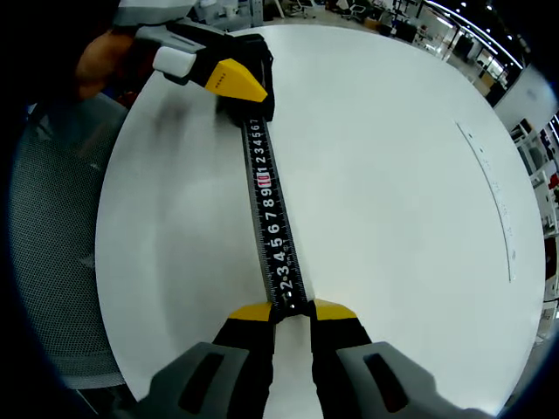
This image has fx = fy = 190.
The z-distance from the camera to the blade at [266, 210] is 13 centimetres.
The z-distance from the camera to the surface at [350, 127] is 18 centimetres.
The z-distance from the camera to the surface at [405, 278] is 13 centimetres.
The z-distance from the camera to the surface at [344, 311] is 9 centimetres.
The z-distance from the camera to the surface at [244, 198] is 15 centimetres.
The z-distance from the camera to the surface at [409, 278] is 13 centimetres.
